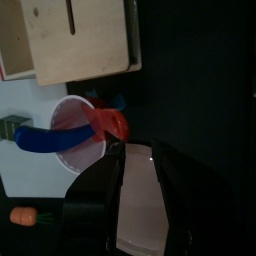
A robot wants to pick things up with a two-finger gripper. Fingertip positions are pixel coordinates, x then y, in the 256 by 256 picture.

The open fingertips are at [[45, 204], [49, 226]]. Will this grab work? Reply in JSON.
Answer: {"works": false, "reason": "off_balance"}

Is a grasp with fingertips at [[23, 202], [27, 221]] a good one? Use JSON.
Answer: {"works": true}

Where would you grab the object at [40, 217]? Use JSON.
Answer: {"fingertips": [[26, 197], [36, 227]]}

